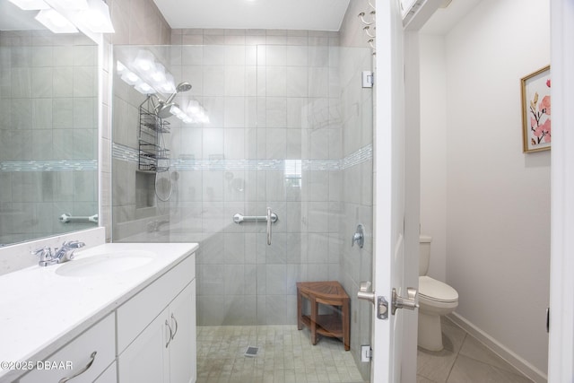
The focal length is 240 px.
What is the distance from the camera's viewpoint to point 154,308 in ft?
2.99

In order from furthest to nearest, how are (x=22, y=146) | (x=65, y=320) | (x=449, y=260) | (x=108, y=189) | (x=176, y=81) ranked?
(x=449, y=260)
(x=176, y=81)
(x=108, y=189)
(x=22, y=146)
(x=65, y=320)

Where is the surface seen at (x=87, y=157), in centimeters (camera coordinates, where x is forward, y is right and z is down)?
(135, -114, -20)

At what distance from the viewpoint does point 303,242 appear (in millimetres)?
1869

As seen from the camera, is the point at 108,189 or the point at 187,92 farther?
the point at 187,92

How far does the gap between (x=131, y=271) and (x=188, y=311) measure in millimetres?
477

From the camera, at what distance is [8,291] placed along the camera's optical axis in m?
0.73

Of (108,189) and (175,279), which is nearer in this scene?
(175,279)

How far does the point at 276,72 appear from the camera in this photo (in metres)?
1.81

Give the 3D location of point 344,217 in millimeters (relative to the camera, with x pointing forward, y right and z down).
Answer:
(1730, 424, 191)

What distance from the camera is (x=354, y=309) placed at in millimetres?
1593

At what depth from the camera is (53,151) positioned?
1.15 meters

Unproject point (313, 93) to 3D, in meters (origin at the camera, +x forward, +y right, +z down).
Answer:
(1.82, 0.20, -0.75)

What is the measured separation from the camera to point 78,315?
59cm

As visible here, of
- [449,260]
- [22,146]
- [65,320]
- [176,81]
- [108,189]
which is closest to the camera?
[65,320]

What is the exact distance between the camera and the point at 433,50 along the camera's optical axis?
2.32 m

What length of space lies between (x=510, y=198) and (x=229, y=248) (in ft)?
6.82

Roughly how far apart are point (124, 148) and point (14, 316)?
4.06 ft

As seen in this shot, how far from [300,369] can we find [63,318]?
4.62 feet

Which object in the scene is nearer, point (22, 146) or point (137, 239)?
point (22, 146)

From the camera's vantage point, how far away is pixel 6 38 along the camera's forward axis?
922mm

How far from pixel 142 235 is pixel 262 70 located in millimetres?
1493

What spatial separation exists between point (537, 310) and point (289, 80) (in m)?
2.24
